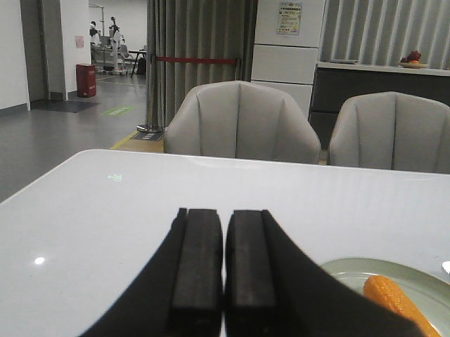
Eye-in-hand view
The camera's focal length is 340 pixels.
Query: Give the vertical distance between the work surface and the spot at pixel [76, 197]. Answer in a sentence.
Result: Its height is 0.000 metres.
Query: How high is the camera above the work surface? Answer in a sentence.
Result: The camera is at 0.280 metres.
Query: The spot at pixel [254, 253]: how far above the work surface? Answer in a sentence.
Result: It's 0.227 metres up.
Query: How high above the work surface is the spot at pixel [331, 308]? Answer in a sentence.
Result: It's 0.233 metres up.
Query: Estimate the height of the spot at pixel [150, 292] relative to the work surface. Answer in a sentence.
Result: It's 0.229 metres up.
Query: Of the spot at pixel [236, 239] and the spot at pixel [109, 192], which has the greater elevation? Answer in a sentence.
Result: The spot at pixel [236, 239] is higher.
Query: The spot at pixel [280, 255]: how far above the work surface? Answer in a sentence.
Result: It's 0.230 metres up.
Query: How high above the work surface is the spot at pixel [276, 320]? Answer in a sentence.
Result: Its height is 0.222 metres.
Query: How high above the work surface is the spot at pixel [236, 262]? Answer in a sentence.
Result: It's 0.226 metres up.
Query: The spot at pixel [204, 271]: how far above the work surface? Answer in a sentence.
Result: It's 0.227 metres up.
